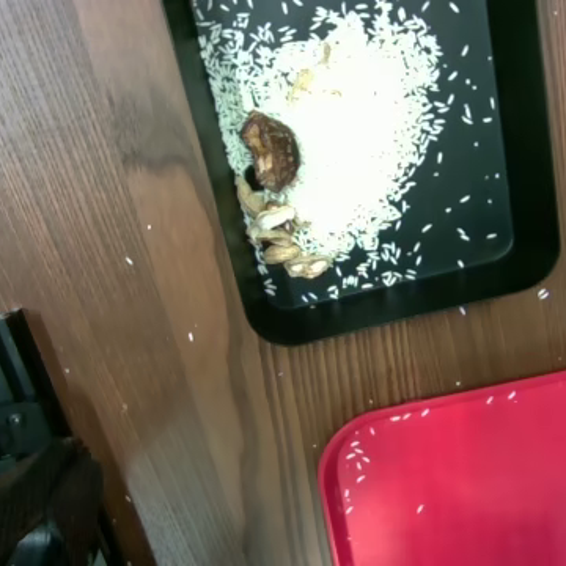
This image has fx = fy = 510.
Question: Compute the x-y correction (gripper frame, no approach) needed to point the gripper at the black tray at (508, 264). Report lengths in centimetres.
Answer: 10.9 cm to the right; 6.5 cm down.

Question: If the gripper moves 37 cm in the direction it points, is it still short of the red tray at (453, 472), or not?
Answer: No.

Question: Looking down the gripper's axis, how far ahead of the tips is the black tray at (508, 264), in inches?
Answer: 9.4 in.

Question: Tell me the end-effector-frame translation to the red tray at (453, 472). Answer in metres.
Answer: 0.082 m to the right; 0.221 m down; 0.209 m forward.

